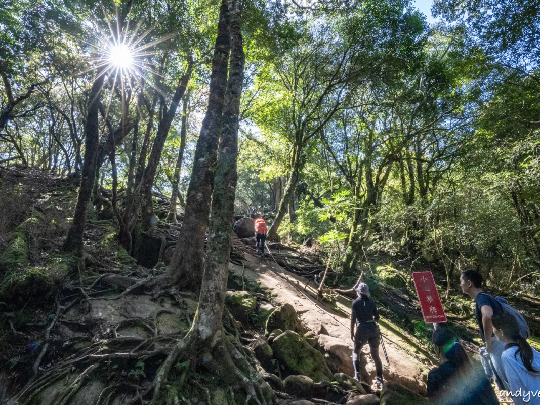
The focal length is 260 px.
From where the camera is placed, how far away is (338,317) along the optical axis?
27.0 feet

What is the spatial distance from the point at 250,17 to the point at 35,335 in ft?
29.1

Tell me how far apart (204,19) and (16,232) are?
860 centimetres

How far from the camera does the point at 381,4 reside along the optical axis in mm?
10185

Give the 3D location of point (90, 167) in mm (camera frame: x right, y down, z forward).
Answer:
(-4352, -843, 6447)

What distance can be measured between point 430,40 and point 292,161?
11078 millimetres

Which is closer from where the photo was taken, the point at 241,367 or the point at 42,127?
the point at 241,367

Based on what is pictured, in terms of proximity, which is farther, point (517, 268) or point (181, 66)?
point (517, 268)

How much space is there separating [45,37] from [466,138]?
18.8 m

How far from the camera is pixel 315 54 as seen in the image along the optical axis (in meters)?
12.9

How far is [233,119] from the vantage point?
4085mm

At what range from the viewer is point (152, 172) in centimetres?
887

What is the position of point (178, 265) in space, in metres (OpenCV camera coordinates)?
(-2.10, 1.46, 6.07)

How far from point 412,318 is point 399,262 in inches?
137

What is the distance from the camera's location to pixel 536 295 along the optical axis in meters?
10.4

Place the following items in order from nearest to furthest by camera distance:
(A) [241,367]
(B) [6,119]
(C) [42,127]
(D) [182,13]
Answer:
(A) [241,367], (D) [182,13], (B) [6,119], (C) [42,127]

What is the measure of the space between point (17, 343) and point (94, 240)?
15.8 feet

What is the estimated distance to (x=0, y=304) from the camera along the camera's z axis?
4085 mm

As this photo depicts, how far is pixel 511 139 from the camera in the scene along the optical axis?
32.4ft

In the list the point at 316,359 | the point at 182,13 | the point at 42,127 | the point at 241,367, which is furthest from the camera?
the point at 42,127

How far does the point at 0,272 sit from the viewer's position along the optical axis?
466 centimetres

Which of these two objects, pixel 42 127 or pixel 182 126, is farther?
pixel 42 127

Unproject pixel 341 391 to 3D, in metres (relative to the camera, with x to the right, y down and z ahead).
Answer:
(1.32, 3.48, 4.70)
